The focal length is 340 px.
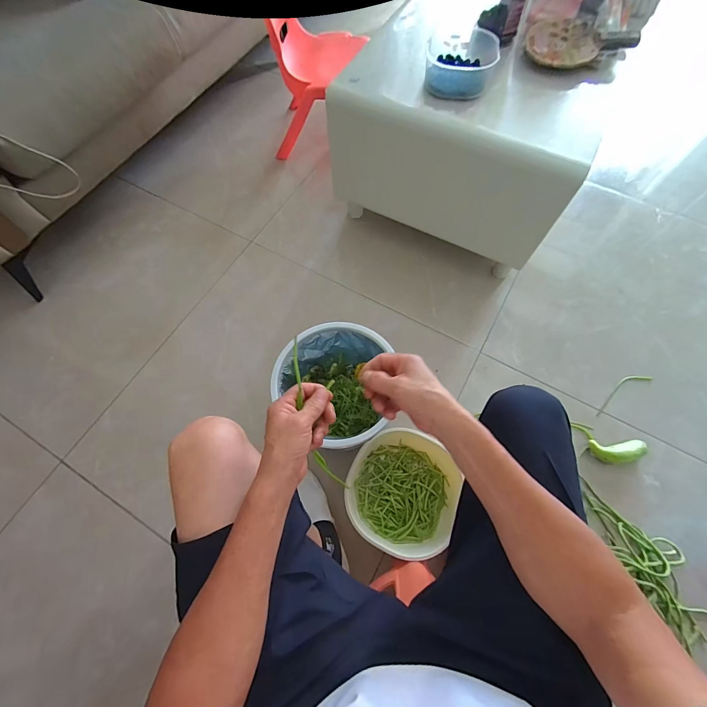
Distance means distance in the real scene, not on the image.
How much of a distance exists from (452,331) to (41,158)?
1.12 meters

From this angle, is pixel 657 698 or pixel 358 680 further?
pixel 358 680

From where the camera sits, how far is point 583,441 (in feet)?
2.72

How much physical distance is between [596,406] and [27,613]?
1420 mm

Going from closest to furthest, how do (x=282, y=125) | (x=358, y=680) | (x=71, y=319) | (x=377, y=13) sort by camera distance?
(x=358, y=680), (x=71, y=319), (x=282, y=125), (x=377, y=13)

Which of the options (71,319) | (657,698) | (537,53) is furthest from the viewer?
(71,319)

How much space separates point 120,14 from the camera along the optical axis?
82.2cm

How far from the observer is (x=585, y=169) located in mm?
653

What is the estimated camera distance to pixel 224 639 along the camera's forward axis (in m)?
0.32

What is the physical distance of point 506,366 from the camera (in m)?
0.92

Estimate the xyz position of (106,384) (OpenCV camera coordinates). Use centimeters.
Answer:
(-67.0, 8.4, 91.9)

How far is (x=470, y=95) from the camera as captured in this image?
740mm

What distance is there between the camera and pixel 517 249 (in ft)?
2.86

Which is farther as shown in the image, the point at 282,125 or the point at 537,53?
the point at 282,125

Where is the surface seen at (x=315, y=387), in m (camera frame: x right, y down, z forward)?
(-0.050, 0.045, 0.443)

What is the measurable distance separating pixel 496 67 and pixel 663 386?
35.70 inches

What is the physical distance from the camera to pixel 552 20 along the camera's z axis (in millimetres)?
755

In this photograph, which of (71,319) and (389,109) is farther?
(71,319)

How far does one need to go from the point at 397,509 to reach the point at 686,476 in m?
0.69

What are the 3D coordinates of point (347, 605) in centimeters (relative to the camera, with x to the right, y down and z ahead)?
(-0.7, 32.0, 43.2)

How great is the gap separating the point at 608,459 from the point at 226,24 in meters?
1.66

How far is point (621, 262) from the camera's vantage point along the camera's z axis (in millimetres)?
1026

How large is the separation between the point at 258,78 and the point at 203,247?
0.78 meters
